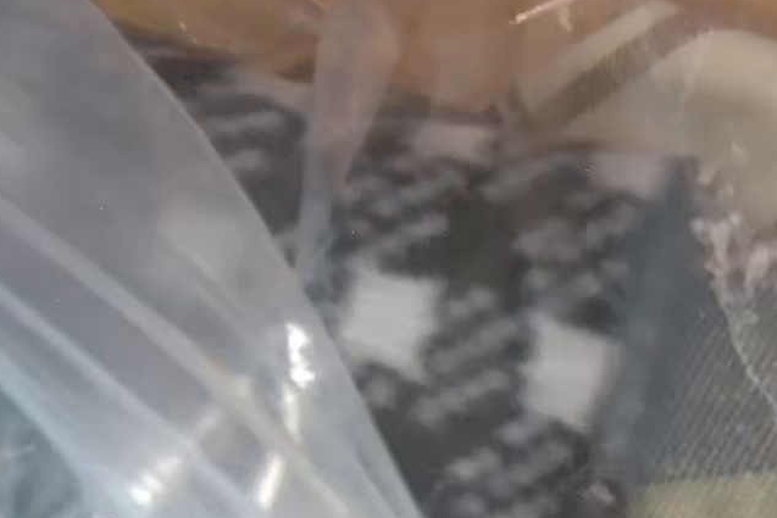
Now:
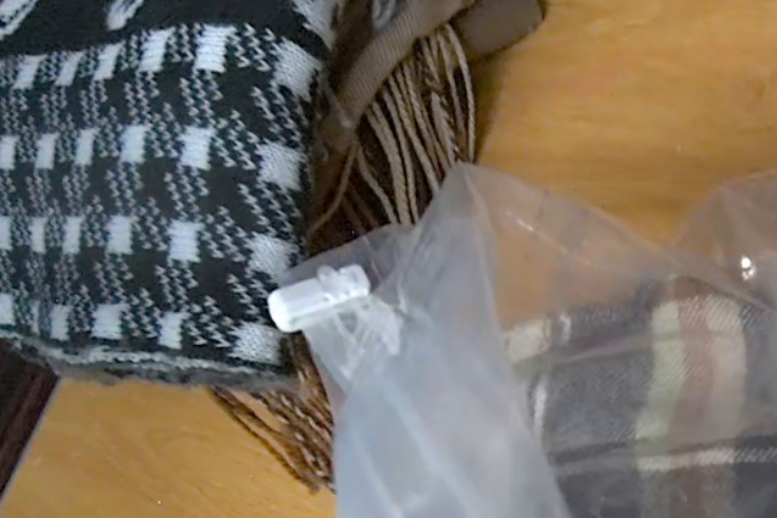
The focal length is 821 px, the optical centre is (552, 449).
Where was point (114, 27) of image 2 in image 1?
out of view
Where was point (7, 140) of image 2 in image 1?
out of view
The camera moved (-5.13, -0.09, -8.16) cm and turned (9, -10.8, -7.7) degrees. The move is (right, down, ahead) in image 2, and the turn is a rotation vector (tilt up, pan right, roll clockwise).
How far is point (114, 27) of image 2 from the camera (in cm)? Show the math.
Same point in image 1: out of view, so can't triangulate
Depth: about 40.3 cm
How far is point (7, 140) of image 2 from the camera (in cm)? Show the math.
Same point in image 1: out of view, so can't triangulate
Depth: about 43.8 cm
